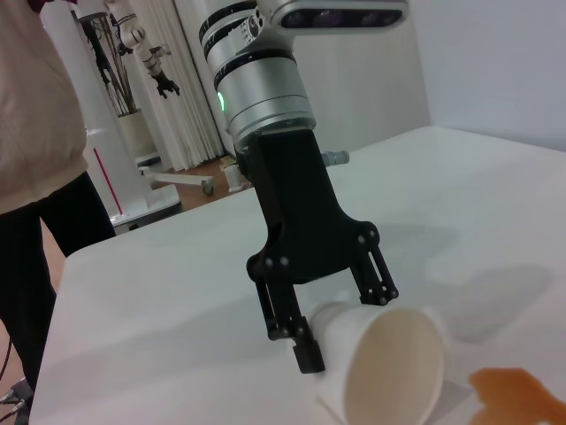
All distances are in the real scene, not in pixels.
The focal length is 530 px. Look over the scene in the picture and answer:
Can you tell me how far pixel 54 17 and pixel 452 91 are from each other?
234.6 centimetres

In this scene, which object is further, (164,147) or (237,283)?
(164,147)

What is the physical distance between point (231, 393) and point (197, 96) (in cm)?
451.3

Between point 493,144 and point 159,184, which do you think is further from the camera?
point 159,184

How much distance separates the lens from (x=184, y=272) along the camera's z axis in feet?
1.967

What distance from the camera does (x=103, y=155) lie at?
114.66 inches

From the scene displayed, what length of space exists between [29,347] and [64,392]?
3.645 feet

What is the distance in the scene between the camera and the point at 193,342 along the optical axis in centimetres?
45.9

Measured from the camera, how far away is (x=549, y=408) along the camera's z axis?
299 millimetres

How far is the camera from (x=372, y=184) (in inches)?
27.92

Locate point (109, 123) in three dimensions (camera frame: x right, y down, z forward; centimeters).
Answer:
(-95.3, -48.0, 285.5)

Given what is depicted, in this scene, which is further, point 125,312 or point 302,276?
point 125,312

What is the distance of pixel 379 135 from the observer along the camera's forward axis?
1393mm

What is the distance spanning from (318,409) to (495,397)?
107 millimetres

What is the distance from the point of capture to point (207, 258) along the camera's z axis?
61.8 centimetres

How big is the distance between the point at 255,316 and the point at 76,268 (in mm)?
325

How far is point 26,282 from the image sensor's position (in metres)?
1.345

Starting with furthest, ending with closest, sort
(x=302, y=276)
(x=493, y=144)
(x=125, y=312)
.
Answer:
(x=493, y=144) → (x=125, y=312) → (x=302, y=276)

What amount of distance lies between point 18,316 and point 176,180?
306.5cm

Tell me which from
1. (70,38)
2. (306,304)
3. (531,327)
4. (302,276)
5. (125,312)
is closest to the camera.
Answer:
(302,276)

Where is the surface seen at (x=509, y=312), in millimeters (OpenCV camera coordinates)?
(159, 70, 389)

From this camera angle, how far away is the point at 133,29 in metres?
2.961

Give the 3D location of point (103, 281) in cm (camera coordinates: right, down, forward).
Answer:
(-21.9, 7.9, 63.3)
